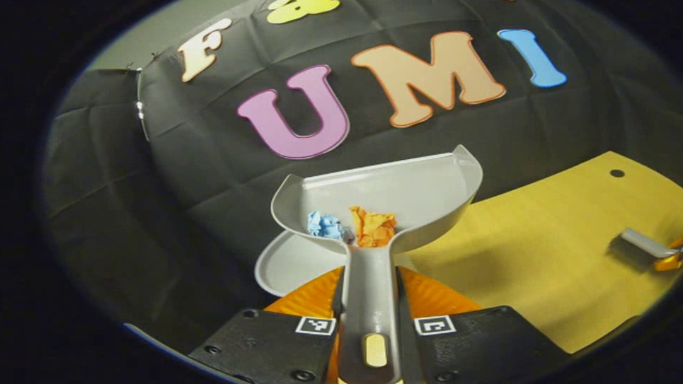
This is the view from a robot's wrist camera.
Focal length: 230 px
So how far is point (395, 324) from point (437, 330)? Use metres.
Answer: 0.025
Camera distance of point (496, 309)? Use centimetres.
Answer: 6.3
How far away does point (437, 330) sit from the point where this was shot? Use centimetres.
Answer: 6.0
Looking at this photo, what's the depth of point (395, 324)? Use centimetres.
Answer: 8.1
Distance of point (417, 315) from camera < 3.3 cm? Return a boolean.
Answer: false
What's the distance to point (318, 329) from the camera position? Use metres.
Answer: 0.067
